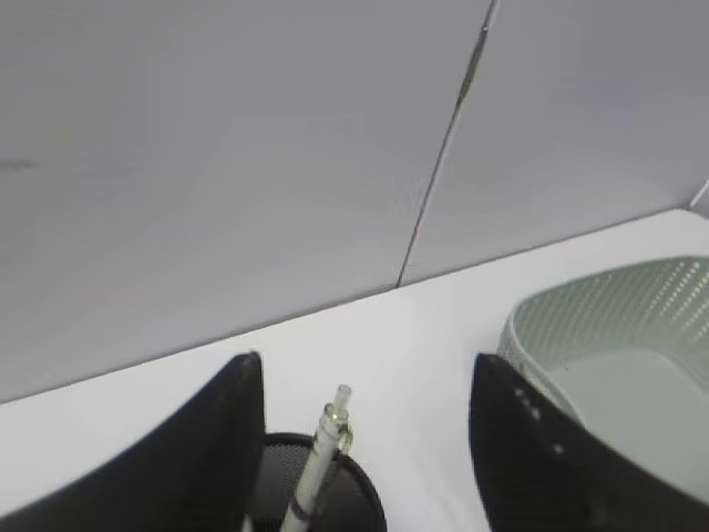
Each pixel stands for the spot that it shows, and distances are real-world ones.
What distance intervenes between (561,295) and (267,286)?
19.3cm

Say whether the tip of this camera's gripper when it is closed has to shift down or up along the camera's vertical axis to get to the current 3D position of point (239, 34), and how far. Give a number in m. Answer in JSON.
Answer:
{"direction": "up", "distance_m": 0.125}

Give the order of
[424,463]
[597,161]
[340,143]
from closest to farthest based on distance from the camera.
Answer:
[340,143] → [424,463] → [597,161]

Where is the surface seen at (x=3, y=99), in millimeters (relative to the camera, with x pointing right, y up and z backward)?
(-138, 57, -216)

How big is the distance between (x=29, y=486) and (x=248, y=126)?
0.749ft

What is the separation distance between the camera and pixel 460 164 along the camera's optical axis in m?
0.373

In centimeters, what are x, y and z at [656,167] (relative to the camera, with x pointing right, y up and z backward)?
(28.0, 7.2, -51.1)

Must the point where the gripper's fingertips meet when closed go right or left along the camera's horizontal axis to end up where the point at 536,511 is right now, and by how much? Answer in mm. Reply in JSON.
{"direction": "right", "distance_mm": 25}

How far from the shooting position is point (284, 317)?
406mm

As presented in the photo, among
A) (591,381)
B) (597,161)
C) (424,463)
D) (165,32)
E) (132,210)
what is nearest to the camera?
(165,32)

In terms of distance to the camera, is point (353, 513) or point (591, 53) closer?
point (353, 513)

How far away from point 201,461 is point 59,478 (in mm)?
284

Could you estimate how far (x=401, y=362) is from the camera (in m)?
0.395

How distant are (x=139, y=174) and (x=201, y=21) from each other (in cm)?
8.0

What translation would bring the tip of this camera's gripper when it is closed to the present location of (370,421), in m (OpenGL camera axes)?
(0.008, -0.084, -0.238)

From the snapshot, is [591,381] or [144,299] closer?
[144,299]

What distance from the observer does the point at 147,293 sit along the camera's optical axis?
0.325m

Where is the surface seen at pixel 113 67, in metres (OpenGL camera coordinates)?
(-0.100, 0.074, -0.227)

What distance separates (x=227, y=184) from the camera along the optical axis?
295mm

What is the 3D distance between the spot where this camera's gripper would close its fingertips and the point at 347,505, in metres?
0.137

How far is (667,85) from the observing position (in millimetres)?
426

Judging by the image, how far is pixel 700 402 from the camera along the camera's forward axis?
39.8cm

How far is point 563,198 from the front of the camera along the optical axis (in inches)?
18.56

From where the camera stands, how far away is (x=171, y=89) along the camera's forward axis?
0.245 meters

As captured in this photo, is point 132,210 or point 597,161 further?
point 597,161

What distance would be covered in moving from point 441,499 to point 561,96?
27.2cm

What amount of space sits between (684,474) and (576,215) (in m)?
0.231
